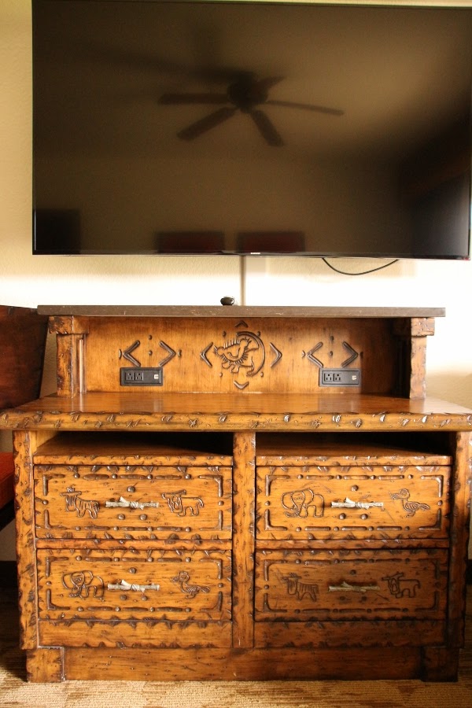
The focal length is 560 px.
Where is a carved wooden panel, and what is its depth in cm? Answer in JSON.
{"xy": [237, 352], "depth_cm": 164.4}
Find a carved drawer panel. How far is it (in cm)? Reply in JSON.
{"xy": [132, 501], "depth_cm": 136.4}
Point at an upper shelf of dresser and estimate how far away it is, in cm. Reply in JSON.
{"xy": [226, 311], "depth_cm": 145.1}
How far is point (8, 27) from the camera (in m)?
1.751
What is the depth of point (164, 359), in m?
1.643
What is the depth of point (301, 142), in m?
1.594
